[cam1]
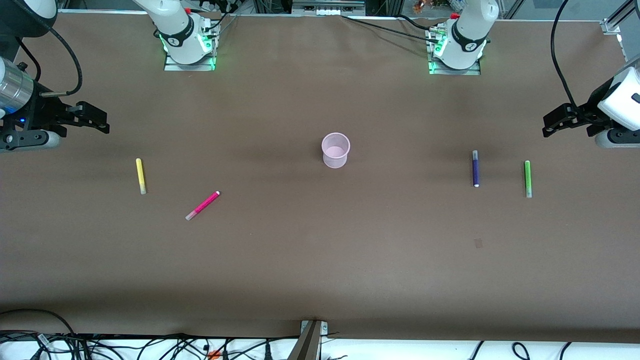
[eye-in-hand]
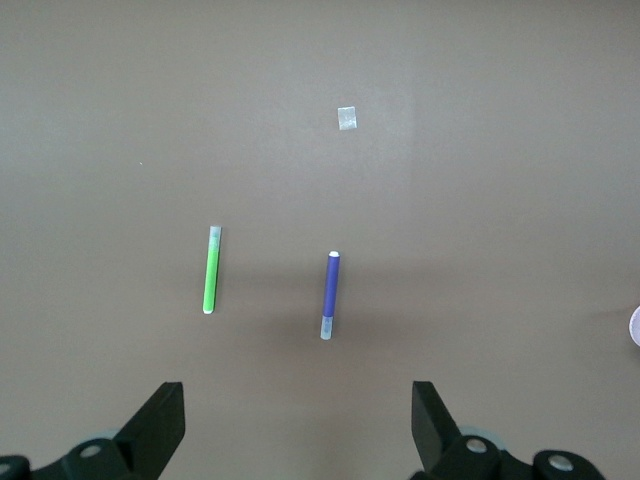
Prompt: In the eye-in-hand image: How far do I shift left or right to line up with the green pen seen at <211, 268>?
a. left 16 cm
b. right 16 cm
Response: a.

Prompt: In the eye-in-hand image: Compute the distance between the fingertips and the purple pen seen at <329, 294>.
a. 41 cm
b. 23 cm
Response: a.

